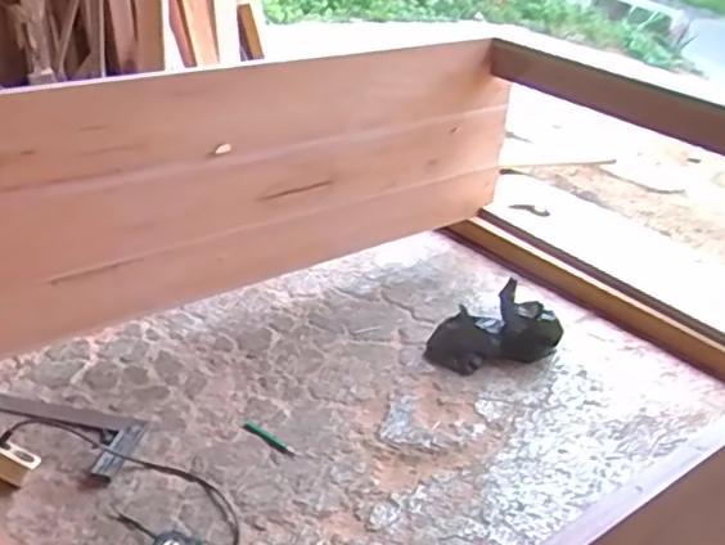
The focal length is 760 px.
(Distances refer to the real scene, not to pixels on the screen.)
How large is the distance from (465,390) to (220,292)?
2.002ft

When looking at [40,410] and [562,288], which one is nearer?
[40,410]

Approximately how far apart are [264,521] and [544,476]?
51.8 centimetres

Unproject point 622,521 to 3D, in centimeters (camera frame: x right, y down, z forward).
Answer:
(18.7, 17.9, 54.6)

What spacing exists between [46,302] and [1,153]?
32.2 centimetres

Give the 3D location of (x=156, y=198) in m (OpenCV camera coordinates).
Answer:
(-0.421, -0.151, 1.551)

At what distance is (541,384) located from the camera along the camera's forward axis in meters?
1.64

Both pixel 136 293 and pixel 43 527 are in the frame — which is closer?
pixel 43 527

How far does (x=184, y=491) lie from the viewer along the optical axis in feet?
4.35

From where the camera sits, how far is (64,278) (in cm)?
149.8

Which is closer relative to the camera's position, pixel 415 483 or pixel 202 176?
pixel 415 483

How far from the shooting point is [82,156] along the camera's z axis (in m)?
1.40

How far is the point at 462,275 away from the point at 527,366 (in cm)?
41.8

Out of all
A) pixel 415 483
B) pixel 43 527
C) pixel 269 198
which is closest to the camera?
pixel 43 527

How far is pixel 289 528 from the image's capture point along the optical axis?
125.5 centimetres

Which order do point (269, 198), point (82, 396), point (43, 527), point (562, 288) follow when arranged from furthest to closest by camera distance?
point (562, 288)
point (269, 198)
point (82, 396)
point (43, 527)

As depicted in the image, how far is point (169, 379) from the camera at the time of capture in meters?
1.58

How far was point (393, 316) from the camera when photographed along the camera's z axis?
184.1 cm

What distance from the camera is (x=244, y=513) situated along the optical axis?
127.9cm

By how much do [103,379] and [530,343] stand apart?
912mm

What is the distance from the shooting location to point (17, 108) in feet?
4.23

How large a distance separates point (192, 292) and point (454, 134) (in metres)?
0.83

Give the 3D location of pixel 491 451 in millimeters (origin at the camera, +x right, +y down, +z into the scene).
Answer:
(247, 342, 1453)
